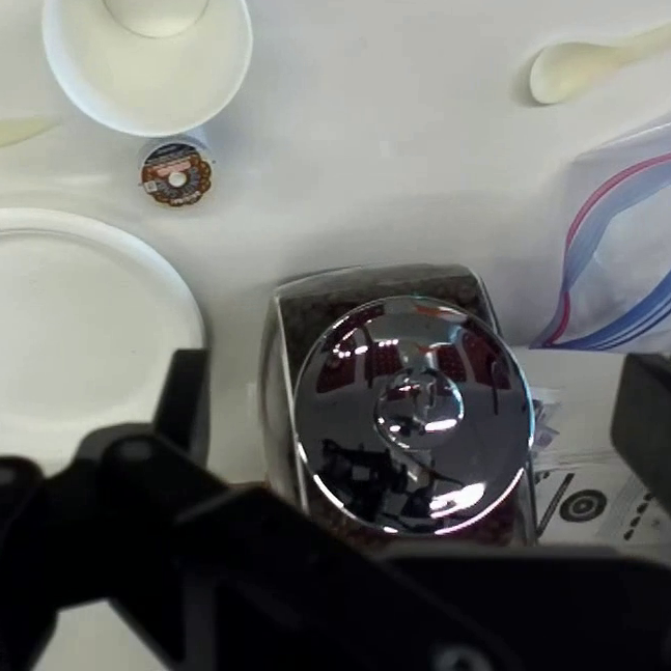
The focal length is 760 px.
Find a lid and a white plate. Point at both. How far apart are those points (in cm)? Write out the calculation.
Lid: pixel (411, 397), depth: about 41.4 cm
White plate: pixel (37, 314), depth: about 53.1 cm
Offset in the image plane: about 24.2 cm
Depth offset = 53.1 - 41.4 = 11.7 cm
Distance = sqrt(offset in the image plane^2 + depth offset^2) = sqrt(24.2^2 + 11.7^2) = 26.9 cm
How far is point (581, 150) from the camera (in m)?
0.498
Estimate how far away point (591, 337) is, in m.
0.498
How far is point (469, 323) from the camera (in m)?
0.428
